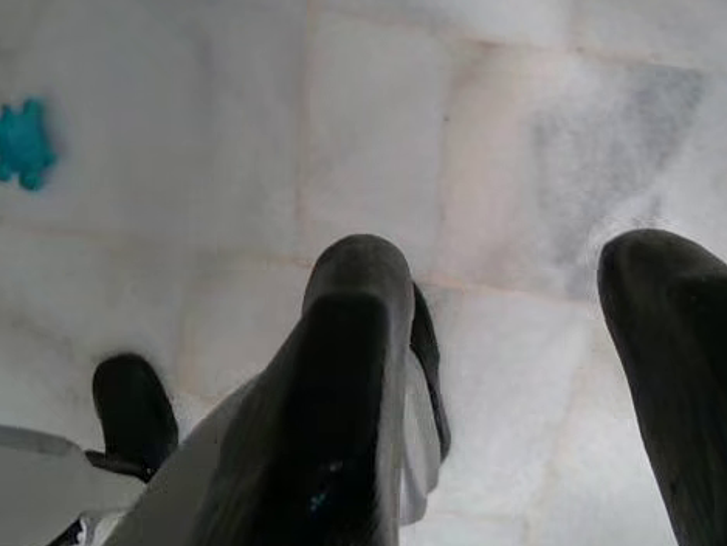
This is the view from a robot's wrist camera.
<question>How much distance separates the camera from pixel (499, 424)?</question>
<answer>Roughly 63.7 centimetres</answer>
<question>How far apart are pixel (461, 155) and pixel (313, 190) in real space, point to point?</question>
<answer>Roughly 15.4 centimetres</answer>
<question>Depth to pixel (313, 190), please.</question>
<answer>Roughly 64.1 centimetres</answer>
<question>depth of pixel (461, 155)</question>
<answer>Roughly 62.1 centimetres</answer>
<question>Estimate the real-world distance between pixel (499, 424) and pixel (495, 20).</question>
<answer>Roughly 41.0 centimetres</answer>
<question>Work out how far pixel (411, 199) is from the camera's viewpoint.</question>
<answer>Roughly 63.0 centimetres</answer>
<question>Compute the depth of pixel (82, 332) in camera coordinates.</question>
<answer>Roughly 67.9 centimetres</answer>
